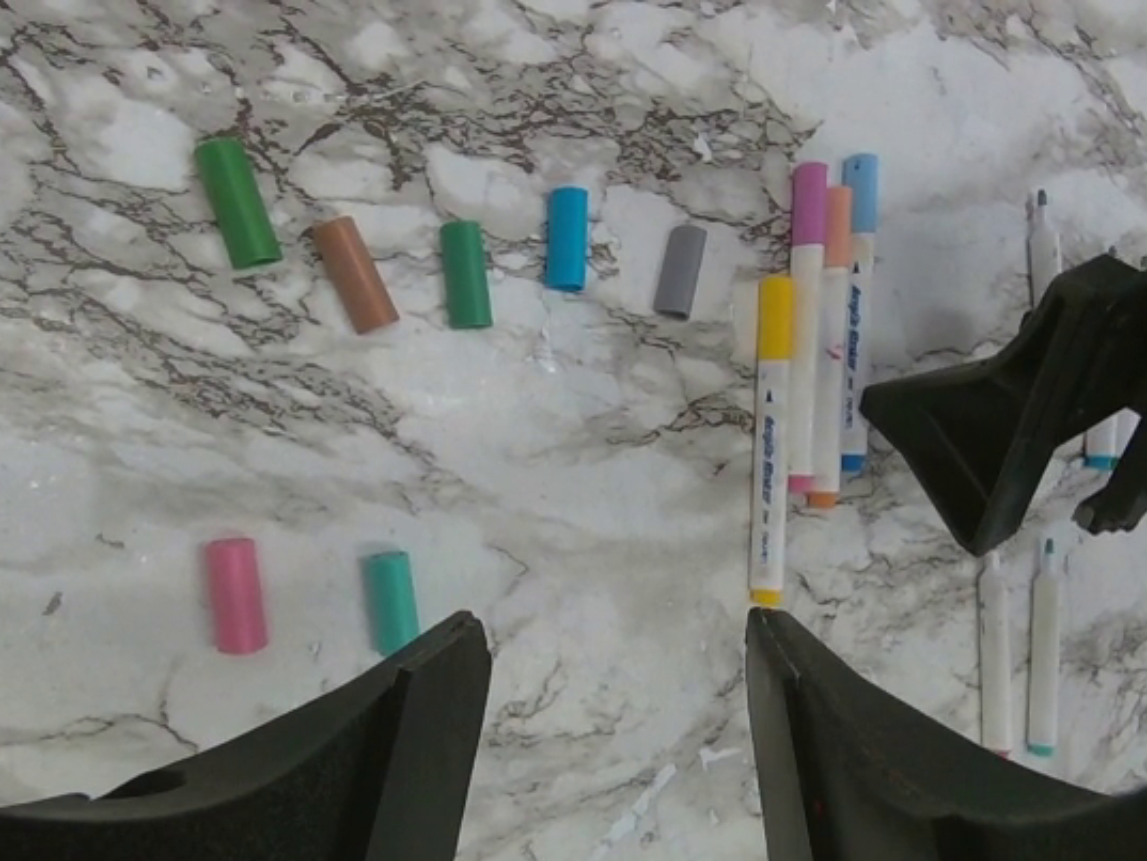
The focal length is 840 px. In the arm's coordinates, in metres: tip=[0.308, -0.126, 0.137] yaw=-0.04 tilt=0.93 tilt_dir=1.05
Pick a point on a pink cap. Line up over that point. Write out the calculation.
Pink cap: at (231, 556)
Spot straight below the gripper: (413, 555)
Offset right in the image ≈ -0.050 m
Offset up in the image ≈ 0.004 m
Image right, in the arm's axes = (cos(yaw), sin(yaw)) = (cos(-0.04), sin(-0.04)) = (0.999, -0.040)
Image up, in the arm's axes = (-sin(yaw), cos(yaw)) = (0.040, 0.999)
Move = offset right · image right + offset up · image up = -0.050 · (0.999, -0.040) + 0.004 · (0.040, 0.999) = (-0.050, 0.006) m
New position = tip + move = (0.308, -0.126) + (-0.050, 0.006) = (0.258, -0.120) m
Distance to move = √((-0.050)² + 0.006²) = 0.050 m
Lined up before the move (within 0.02 m)? 0.050 ≥ 0.02, so no
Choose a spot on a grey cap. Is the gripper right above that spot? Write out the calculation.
Grey cap: at (686, 240)
Spot straight below the gripper: (413, 555)
Offset right in the image ≈ 0.093 m
Offset up in the image ≈ 0.103 m
Image right, in the arm's axes = (cos(yaw), sin(yaw)) = (cos(-0.04), sin(-0.04)) = (0.999, -0.040)
Image up, in the arm's axes = (-sin(yaw), cos(yaw)) = (0.040, 0.999)
Move = offset right · image right + offset up · image up = 0.093 · (0.999, -0.040) + 0.103 · (0.040, 0.999) = (0.097, 0.099) m
New position = tip + move = (0.308, -0.126) + (0.097, 0.099) = (0.405, -0.027) m
Distance to move = √(0.097² + 0.099²) = 0.139 m
Lined up (within 0.02 m)? 0.139 ≥ 0.02, so no
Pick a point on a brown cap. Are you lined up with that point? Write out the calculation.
Brown cap: at (351, 268)
Spot straight below the gripper: (413, 555)
Offset right in the image ≈ -0.018 m
Offset up in the image ≈ 0.081 m
Image right, in the arm's axes = (cos(yaw), sin(yaw)) = (cos(-0.04), sin(-0.04)) = (0.999, -0.040)
Image up, in the arm's axes = (-sin(yaw), cos(yaw)) = (0.040, 0.999)
Move = offset right · image right + offset up · image up = -0.018 · (0.999, -0.040) + 0.081 · (0.040, 0.999) = (-0.015, 0.082) m
New position = tip + move = (0.308, -0.126) + (-0.015, 0.082) = (0.293, -0.044) m
Distance to move = √((-0.015)² + 0.082²) = 0.083 m
Lined up (within 0.02 m)? 0.083 ≥ 0.02, so no
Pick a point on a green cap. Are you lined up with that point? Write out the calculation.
Green cap: at (460, 236)
Spot straight below the gripper: (413, 555)
Offset right in the image ≈ 0.013 m
Offset up in the image ≈ 0.095 m
Image right, in the arm's axes = (cos(yaw), sin(yaw)) = (cos(-0.04), sin(-0.04)) = (0.999, -0.040)
Image up, in the arm's axes = (-sin(yaw), cos(yaw)) = (0.040, 0.999)
Move = offset right · image right + offset up · image up = 0.013 · (0.999, -0.040) + 0.095 · (0.040, 0.999) = (0.017, 0.094) m
New position = tip + move = (0.308, -0.126) + (0.017, 0.094) = (0.325, -0.032) m
Distance to move = √(0.017² + 0.094²) = 0.096 m
Lined up (within 0.02 m)? 0.096 ≥ 0.02, so no
